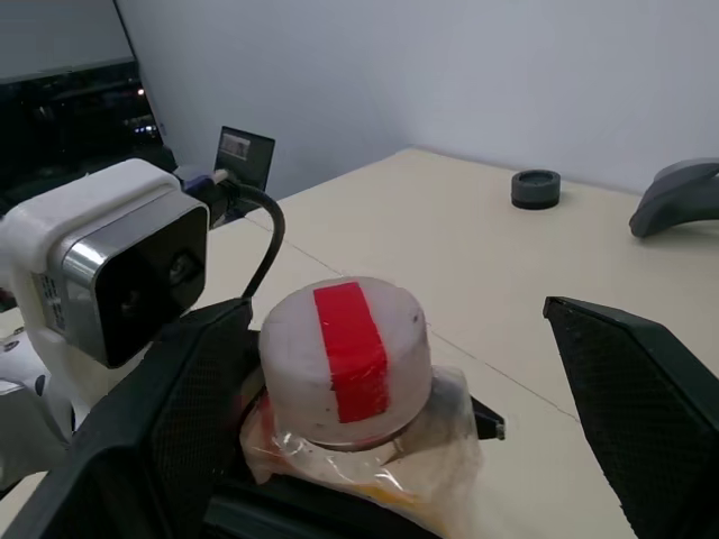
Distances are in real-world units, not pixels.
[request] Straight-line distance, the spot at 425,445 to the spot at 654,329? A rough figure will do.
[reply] Roughly 5 cm.
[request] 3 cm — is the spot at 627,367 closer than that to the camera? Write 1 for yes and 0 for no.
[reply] 0
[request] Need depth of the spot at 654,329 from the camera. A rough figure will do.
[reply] Roughly 7 cm.
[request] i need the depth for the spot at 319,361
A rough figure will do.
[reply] Roughly 8 cm.
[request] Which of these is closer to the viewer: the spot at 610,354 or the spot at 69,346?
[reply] The spot at 610,354.
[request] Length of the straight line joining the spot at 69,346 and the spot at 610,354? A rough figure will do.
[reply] Roughly 14 cm.
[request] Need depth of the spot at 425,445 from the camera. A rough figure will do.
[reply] Roughly 9 cm.
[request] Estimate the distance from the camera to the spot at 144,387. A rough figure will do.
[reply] Roughly 6 cm.
